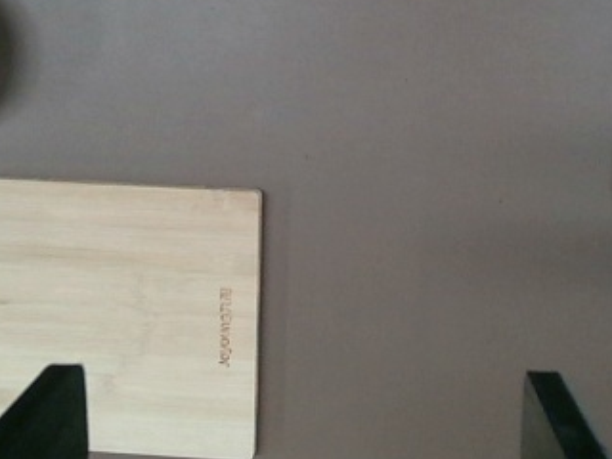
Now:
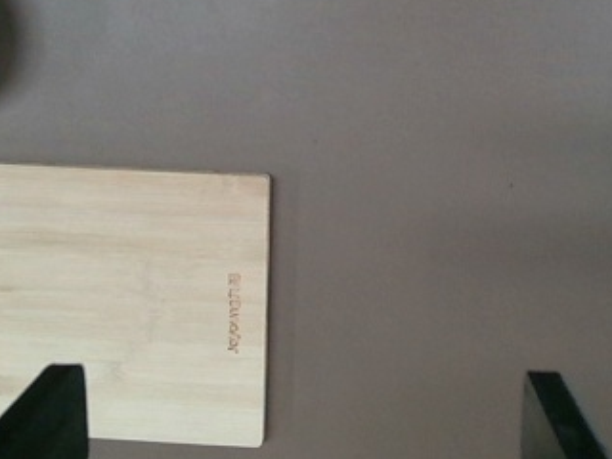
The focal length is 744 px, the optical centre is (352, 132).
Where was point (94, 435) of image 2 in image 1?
[91, 442]
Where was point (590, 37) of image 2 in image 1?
[577, 54]
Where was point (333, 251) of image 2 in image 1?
[324, 266]
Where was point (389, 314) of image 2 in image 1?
[379, 329]
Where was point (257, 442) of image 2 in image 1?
[248, 456]
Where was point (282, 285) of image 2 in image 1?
[273, 300]
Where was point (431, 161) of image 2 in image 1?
[420, 177]
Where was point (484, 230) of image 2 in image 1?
[474, 245]
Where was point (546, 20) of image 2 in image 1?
[534, 37]
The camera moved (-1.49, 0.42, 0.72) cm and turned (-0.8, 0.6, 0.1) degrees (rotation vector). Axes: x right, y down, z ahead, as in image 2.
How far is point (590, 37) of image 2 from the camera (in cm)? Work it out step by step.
Match in image 1: (577, 54)
Lens distortion: small
Without the rotation = (577, 54) rotated by (0.8, -0.6, -0.1) degrees = (569, 43)
Shift in x = 569 − 590 = -21 px
Pixels from centre = 569 − 352 = 217 px
Depth = (focal length × move right − pixels from centre × move ahead) ÷ shift = (744 × (-1.49) − 217 × 0.72) ÷ (-21) = (-1108.56 − 156.24) ÷ (-21) = -1264.8 ÷ (-21) = 60.2 cm
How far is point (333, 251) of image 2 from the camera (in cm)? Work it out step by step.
Match in image 1: (324, 266)
Lens distortion: small
Without the rotation = (324, 266) rotated by (0.8, -0.6, -0.1) degrees = (316, 255)
Shift in x = 316 − 333 = -17 px
Pixels from centre = 316 − 352 = -36 px
Depth = (focal length × move right − pixels from centre × move ahead) ÷ shift = (744 × (-1.49) − (-36) × 0.72) ÷ (-17) = (-1108.56 − (-25.92)) ÷ (-17) = -1082.64 ÷ (-17) = 63.7 cm
